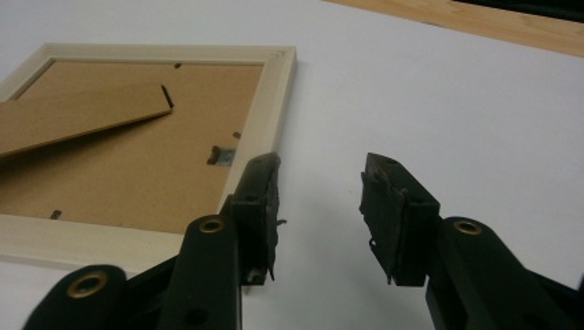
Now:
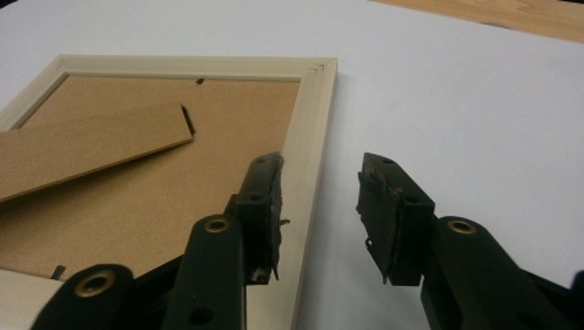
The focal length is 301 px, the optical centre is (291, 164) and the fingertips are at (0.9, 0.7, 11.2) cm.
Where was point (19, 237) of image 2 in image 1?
[18, 191]
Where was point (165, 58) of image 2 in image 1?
[146, 46]
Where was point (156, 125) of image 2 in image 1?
[139, 99]
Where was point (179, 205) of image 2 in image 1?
[160, 162]
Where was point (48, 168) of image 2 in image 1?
[45, 130]
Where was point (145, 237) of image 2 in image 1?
[130, 187]
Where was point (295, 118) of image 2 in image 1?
[258, 94]
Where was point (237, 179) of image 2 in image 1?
[209, 141]
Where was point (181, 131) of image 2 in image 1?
[161, 104]
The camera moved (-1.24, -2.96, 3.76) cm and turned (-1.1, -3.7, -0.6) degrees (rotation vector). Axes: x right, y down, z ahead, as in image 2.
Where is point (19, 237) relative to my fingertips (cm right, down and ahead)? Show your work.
In image 1: (18, 191)
Lens distortion: small
Without the rotation = (18, 191) rotated by (1.1, 3.7, 0.6) degrees = (52, 181)
Parallax in y = 181 - 237 = -56 px
Pixels from centre = 181 - 164 = 17 px
Depth = (focal length × move down - pixels from centre × move ahead) / parallax = (301 × (-2.96) - 17 × 3.76) / (-56) = (-890.96 - 63.92) / (-56) = -954.88 / (-56) = 17.1 cm
Right of the camera ≈ -15.6 cm
Down from the camera ≈ 4.2 cm
Offset = (right, down, depth) - fingertips = (-15.6, 4.2, 17.1) - (0.9, 0.7, 11.2) = (-16.5, 3.5, 5.9) cm
Is that point where the fingertips would close? no
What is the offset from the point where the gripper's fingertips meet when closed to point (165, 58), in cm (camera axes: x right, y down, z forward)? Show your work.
In image 1: (146, 46)
Lens distortion: small
Without the rotation = (146, 46) rotated by (1.1, 3.7, 0.6) degrees = (169, 41)
Parallax in y = 41 - 58 = -17 px
Pixels from centre = 41 - 164 = -123 px
Depth = (focal length × move down - pixels from centre × move ahead) / parallax = (301 × (-2.96) - (-123) × 3.76) / (-17) = (-890.96 - (-462.48)) / (-17) = -428.48 / (-17) = 25.2 cm
Right of the camera = (x - centre x) × depth / focal length = (165 - 291) × 25.2 / 301 = -10.5 cm
Down from the camera = (y - centre y) × depth / focal length = (58 - 164) × 25.2 / 301 = -8.9 cm
Offset = (right, down, depth) - fingertips = (-10.5, -8.9, 25.2) - (0.9, 0.7, 11.2) = (-11.4, -9.6, 14.0) cm
Is that point where the fingertips would close? no
